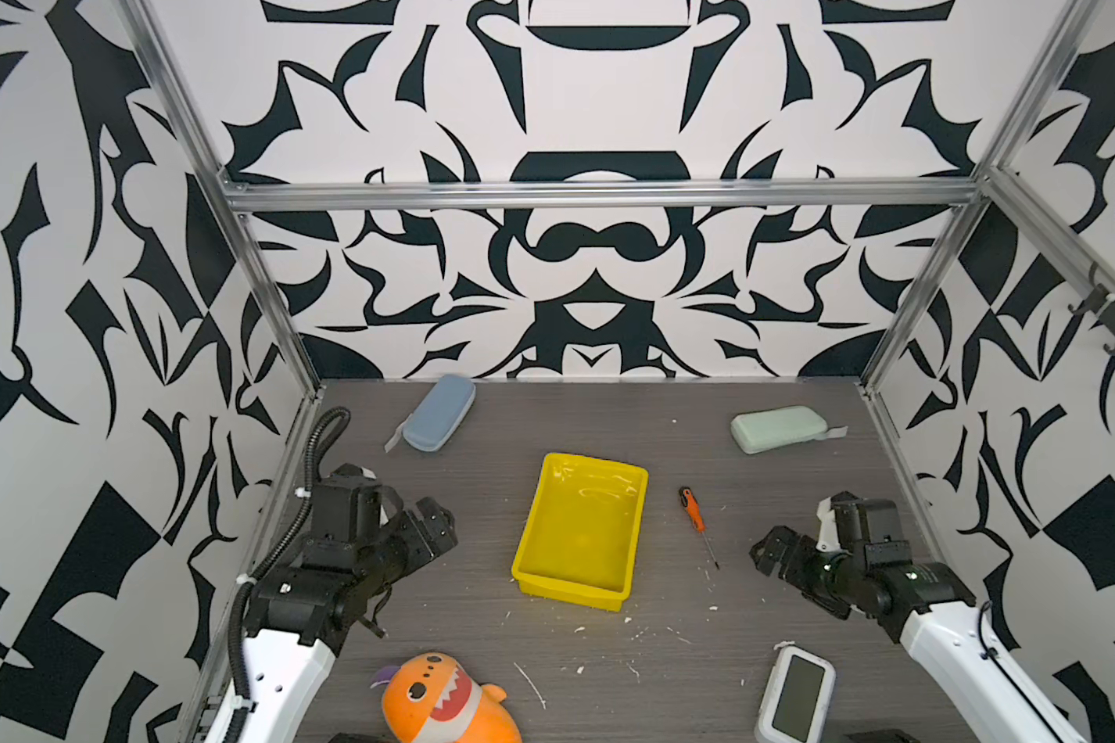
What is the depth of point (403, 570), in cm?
67.3
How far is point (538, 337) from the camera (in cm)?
118.8
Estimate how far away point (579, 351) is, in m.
1.227
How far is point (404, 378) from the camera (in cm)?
127.6
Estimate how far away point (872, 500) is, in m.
0.638
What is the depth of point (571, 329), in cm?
117.8
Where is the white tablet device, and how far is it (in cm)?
(798, 688), 80.3 cm
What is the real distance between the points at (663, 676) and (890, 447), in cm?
69.0
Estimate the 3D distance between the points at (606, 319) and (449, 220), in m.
0.354
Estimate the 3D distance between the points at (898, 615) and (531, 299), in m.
0.817
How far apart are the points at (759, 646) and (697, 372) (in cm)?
59.8
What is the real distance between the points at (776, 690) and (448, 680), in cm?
43.9
